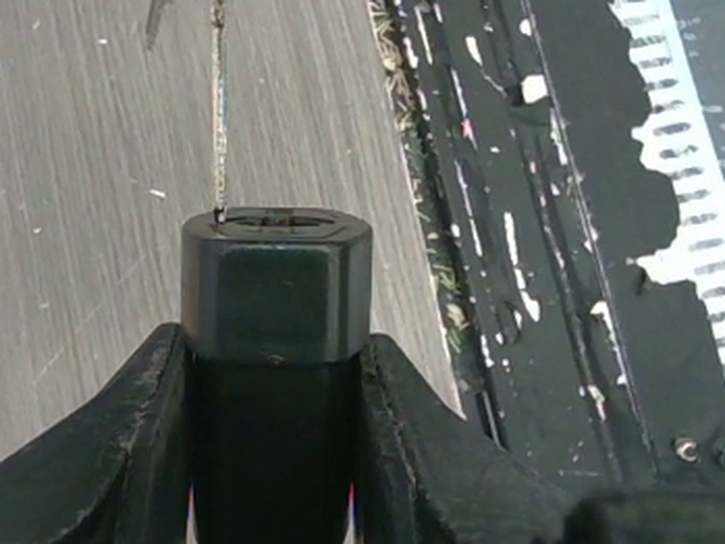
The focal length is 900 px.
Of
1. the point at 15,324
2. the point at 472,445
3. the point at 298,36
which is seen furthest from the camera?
the point at 298,36

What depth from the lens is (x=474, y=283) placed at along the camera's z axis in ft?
1.35

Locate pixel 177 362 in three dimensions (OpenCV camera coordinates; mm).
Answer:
(-26, 12, 123)

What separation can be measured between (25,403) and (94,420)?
31.6cm

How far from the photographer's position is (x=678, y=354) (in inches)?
16.20

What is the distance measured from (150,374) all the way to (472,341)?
0.30 metres

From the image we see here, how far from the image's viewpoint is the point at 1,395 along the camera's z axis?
1.278 ft

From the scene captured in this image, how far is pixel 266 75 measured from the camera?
41.8cm

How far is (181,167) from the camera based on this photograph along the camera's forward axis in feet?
1.34

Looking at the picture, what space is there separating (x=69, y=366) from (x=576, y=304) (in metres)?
0.23

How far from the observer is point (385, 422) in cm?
10.4

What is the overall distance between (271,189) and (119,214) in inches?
2.78

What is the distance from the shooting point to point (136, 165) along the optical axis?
0.41 metres

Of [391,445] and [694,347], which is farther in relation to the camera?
[694,347]

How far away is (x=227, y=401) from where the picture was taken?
11.8 cm

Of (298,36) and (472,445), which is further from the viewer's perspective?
(298,36)

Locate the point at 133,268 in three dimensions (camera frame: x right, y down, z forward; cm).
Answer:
(-10.5, -0.1, 40.2)

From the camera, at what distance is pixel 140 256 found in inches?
15.84

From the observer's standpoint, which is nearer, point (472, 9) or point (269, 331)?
point (269, 331)

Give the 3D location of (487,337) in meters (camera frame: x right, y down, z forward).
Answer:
(0.054, 0.029, 0.410)

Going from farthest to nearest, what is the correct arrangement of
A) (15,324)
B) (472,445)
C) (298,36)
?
(298,36) → (15,324) → (472,445)

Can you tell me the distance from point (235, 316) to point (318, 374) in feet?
0.04

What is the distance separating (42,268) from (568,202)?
24.2 centimetres
